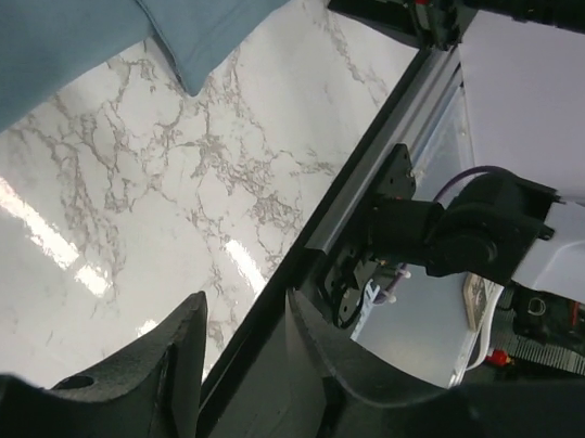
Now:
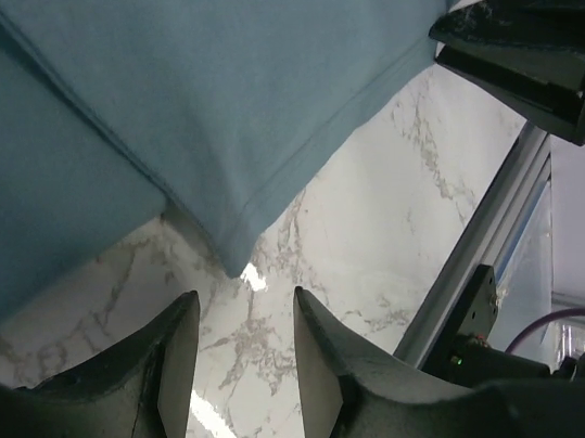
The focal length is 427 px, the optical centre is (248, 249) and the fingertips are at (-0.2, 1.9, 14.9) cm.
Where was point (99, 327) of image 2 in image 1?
[113, 111]
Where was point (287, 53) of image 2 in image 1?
out of view
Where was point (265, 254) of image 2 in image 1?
[215, 89]
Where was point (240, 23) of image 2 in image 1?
out of view
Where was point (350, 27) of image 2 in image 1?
out of view
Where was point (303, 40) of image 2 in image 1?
out of view
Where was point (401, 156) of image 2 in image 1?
[314, 39]
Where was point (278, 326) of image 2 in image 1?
[228, 145]
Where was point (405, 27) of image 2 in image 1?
out of view
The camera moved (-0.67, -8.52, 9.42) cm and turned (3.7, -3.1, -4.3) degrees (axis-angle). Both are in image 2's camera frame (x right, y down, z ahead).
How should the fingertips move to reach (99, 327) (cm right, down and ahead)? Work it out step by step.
Same point in image 1: (113, 111)
Lens distortion: small
Corrected for the turn = (113, 111) rotated by (-3.7, 3.1, 4.3) degrees = (150, 134)
Shift in y = 134 - 327 = -193 px
Pixels from centre = 134 - 249 = -115 px
Depth = (focal length * move down - pixels from centre * move ahead) / shift = (427 * (-8.52) - (-115) * 9.42) / (-193) = (-3638.04 - (-1083.3)) / (-193) = -2554.74 / (-193) = 13.2 cm
Right of the camera = (x - centre x) * depth / focal length = (99 - 248) * 13.2 / 427 = -4.6 cm
Down from the camera = (y - centre y) * depth / focal length = (327 - 249) * 13.2 / 427 = 2.4 cm
Offset = (right, down, depth) - fingertips = (-4.6, 2.4, 13.2) - (-0.2, 1.9, 14.9) = (-4.4, 0.5, -1.7) cm
Between the fingers? maybe
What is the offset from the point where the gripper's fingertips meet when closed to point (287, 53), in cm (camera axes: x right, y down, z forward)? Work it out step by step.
Same point in image 1: out of view, so can't triangulate
Depth by eye ~ 14.5 cm
Right of the camera = (x - centre x) * depth / focal length = (287 - 248) * 14.5 / 427 = 1.3 cm
Down from the camera = (y - centre y) * depth / focal length = (53 - 249) * 14.5 / 427 = -6.7 cm
Offset = (right, down, depth) - fingertips = (1.3, -6.7, 14.5) - (-0.2, 1.9, 14.9) = (1.5, -8.6, -0.4) cm
Between the fingers? no
